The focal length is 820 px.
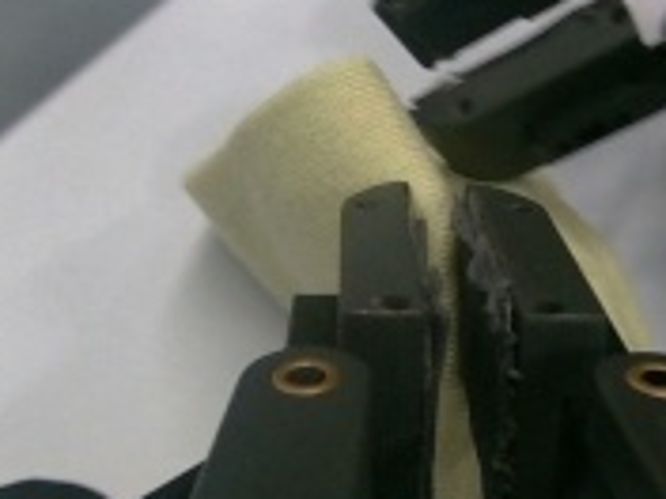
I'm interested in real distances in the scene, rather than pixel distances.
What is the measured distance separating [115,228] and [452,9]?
7.4cm

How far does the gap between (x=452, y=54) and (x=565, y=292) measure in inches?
3.44

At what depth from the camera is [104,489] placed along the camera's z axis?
134 mm

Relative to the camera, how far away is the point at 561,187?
0.175 meters

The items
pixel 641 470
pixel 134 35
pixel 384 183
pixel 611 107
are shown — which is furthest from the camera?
pixel 134 35

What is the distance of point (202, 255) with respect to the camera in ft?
0.515

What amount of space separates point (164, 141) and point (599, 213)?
0.092 meters

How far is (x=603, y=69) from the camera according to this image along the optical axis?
0.121 m

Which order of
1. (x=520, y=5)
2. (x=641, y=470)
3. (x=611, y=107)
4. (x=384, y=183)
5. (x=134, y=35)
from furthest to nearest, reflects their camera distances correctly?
(x=134, y=35) → (x=520, y=5) → (x=611, y=107) → (x=384, y=183) → (x=641, y=470)

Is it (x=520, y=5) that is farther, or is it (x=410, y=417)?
(x=520, y=5)

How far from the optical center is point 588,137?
12.9cm

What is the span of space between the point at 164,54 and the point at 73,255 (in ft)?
0.167

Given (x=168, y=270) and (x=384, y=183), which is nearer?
(x=384, y=183)

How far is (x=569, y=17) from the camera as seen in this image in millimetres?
125

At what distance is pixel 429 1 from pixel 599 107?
0.037 meters

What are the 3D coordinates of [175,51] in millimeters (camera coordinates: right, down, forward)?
(-33, -43, 179)

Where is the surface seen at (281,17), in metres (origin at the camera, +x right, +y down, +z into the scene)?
(-0.011, -0.053, 0.188)

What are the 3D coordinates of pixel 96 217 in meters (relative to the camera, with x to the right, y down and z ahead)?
(-0.044, -0.006, 0.158)

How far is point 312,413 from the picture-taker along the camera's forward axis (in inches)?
2.44

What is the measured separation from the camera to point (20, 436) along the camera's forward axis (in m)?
0.137

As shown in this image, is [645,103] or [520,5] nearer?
[645,103]

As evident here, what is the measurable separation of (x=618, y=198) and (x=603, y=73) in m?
0.062

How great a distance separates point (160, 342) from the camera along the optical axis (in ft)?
0.484
